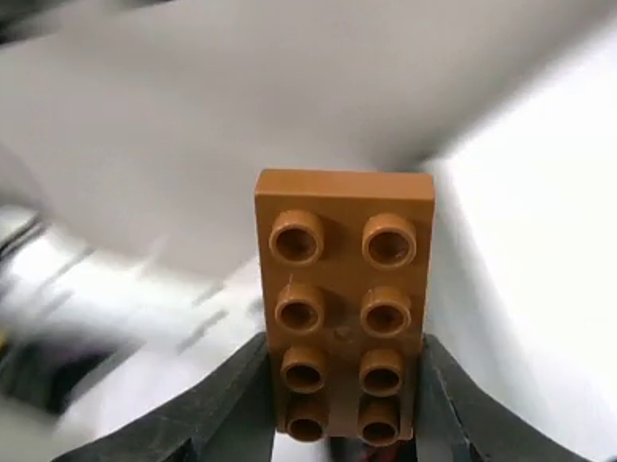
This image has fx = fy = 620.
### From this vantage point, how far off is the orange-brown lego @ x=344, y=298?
Approximately 4.7 in.

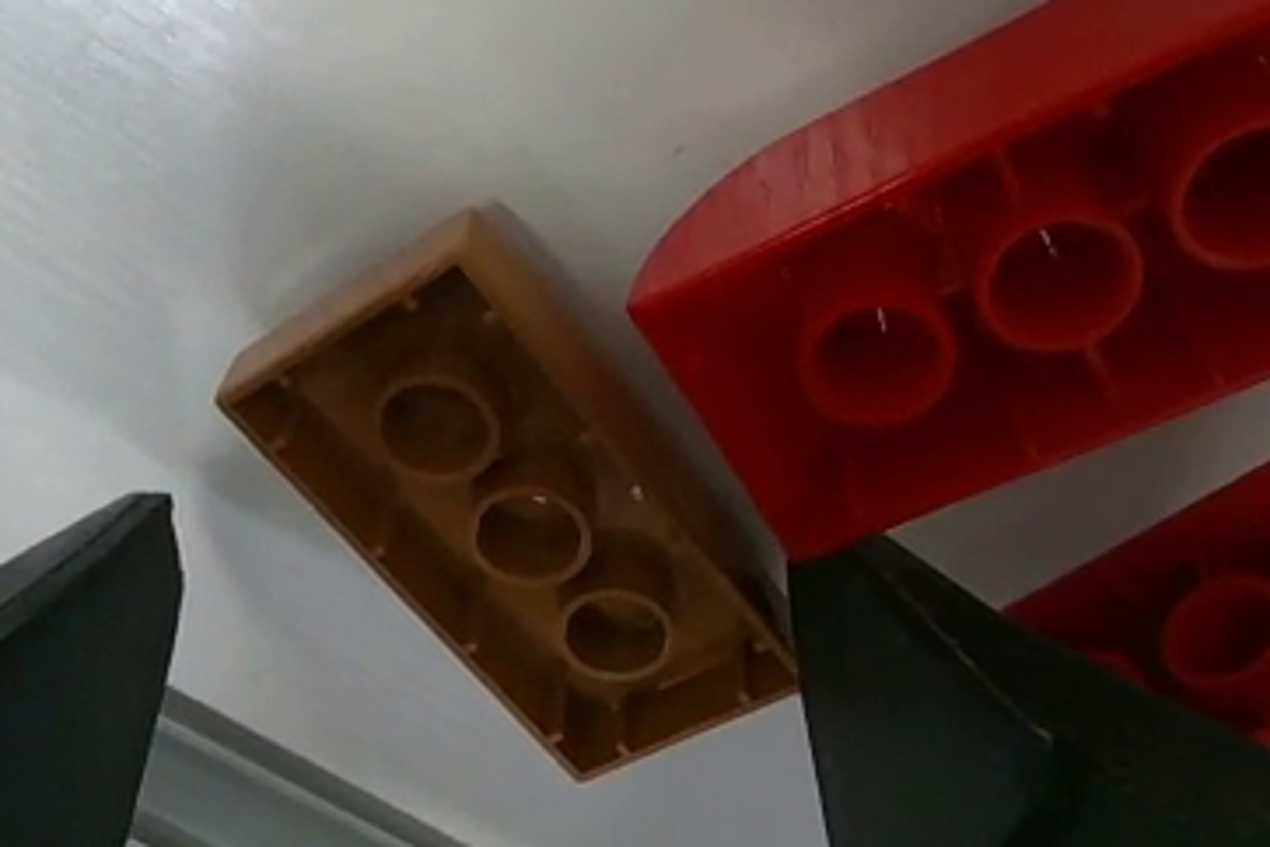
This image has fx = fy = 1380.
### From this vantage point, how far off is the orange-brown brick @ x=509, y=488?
Approximately 5.5 in.

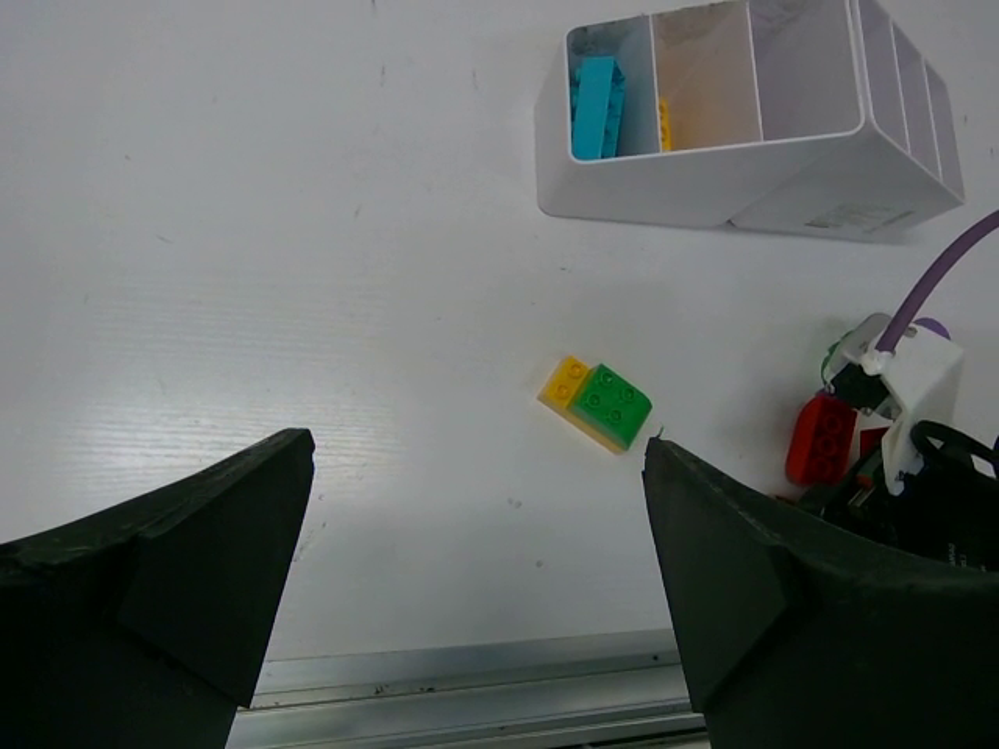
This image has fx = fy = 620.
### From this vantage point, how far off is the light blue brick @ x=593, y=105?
Approximately 14.2 in.

